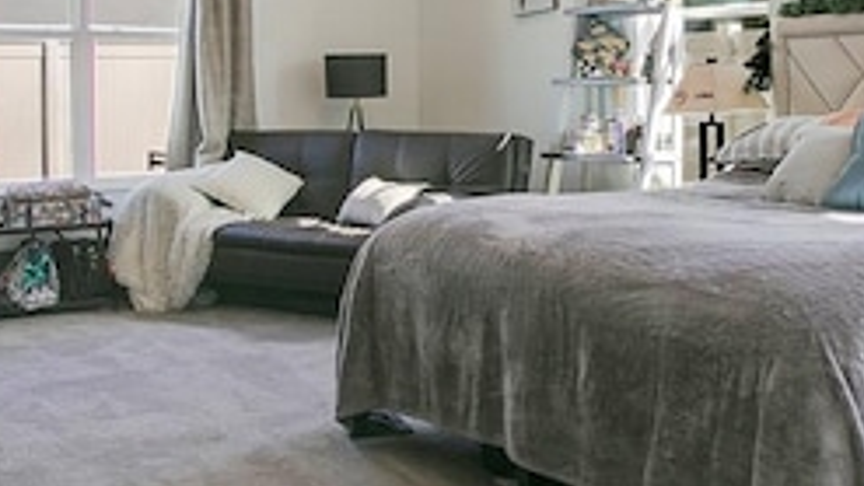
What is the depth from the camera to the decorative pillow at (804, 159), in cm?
380.5
